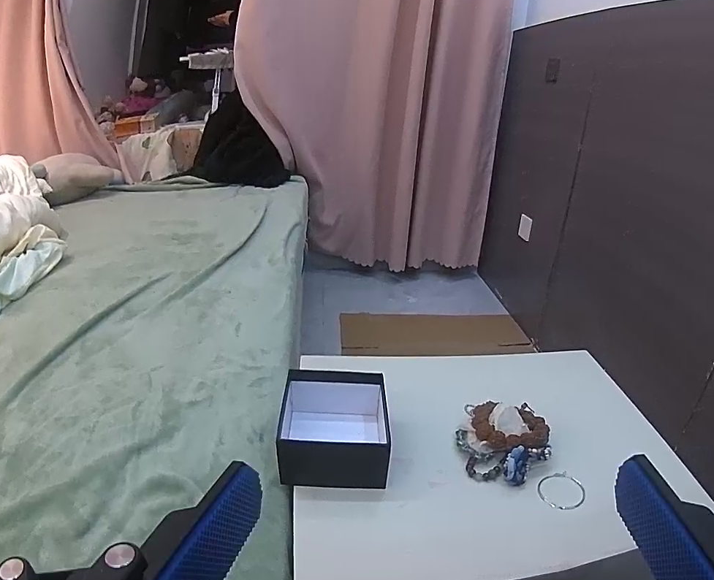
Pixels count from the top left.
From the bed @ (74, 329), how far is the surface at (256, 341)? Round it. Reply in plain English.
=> Measured in 3D, the distance from the bed @ (74, 329) to the surface at (256, 341) is 33cm.
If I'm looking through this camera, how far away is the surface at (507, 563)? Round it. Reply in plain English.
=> The surface at (507, 563) sits 32cm from the camera.
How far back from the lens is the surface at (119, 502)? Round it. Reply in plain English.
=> In this image, the depth of the surface at (119, 502) is roughly 37cm.
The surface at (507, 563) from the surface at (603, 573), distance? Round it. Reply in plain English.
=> A straight line from the surface at (507, 563) to the surface at (603, 573) would be 11cm long.
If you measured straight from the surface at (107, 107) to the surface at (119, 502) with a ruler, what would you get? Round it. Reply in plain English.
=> Measured in 3D, the distance from the surface at (107, 107) to the surface at (119, 502) is 245cm.
